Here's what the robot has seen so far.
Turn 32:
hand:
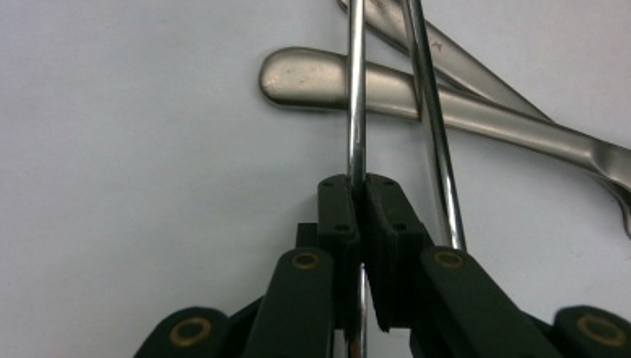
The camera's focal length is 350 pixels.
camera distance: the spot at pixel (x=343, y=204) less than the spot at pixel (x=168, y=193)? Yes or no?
Yes.
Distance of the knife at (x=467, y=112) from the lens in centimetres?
11.3 cm.
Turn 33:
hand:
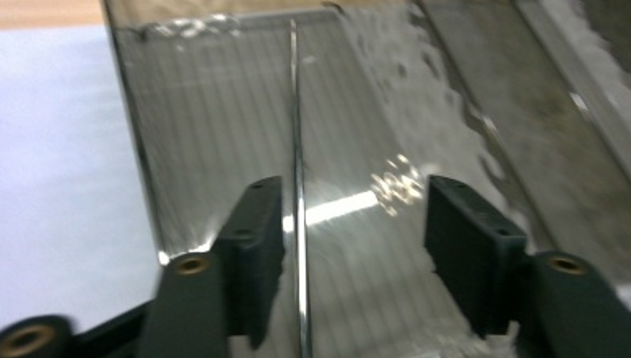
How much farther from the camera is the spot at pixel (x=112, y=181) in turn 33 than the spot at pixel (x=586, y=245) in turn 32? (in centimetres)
7.3 cm.
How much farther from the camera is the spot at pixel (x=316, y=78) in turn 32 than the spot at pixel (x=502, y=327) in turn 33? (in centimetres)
3.3 cm.
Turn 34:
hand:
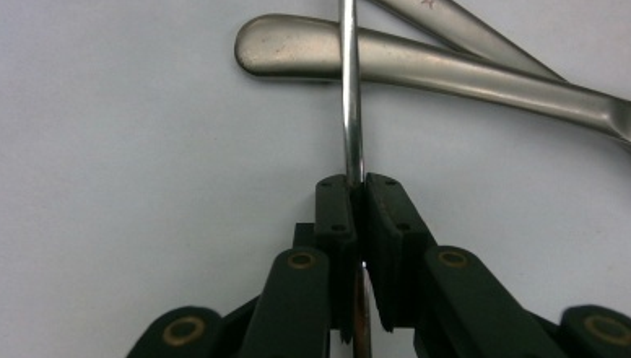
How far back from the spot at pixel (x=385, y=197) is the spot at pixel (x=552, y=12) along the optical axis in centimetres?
2.5 cm.
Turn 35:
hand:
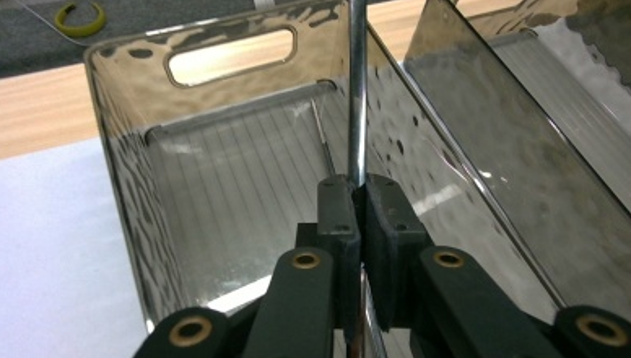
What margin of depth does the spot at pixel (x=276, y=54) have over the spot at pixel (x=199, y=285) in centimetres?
9.0 cm.
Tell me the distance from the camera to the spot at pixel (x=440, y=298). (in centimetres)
6.1 cm.
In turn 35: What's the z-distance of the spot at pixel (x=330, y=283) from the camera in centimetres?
6.5 cm.
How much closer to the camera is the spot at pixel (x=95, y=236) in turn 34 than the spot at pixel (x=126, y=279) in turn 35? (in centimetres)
10.0 cm.
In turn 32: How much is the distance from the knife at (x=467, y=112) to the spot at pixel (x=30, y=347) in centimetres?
14.8 cm.
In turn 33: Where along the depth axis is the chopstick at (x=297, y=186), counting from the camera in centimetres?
21.7 cm.
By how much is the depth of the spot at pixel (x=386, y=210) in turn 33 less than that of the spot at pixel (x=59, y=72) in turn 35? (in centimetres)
7.8 cm.
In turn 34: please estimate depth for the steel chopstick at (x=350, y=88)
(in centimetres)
10.4 cm.
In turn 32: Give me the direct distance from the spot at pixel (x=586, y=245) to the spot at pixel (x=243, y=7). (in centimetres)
14.6 cm.
